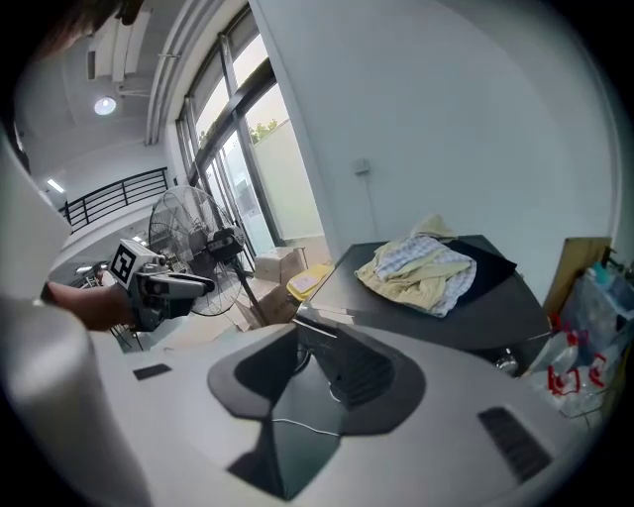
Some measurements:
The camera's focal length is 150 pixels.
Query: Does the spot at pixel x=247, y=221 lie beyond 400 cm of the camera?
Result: no
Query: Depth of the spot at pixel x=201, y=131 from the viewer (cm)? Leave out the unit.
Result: 176.4
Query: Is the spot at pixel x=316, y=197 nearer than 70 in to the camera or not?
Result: yes
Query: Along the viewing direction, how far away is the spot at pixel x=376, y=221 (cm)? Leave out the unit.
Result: 88.7
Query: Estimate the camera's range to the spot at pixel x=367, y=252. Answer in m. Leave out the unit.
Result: 0.633
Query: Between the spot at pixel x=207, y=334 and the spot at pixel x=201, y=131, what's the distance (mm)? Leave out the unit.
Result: 3238
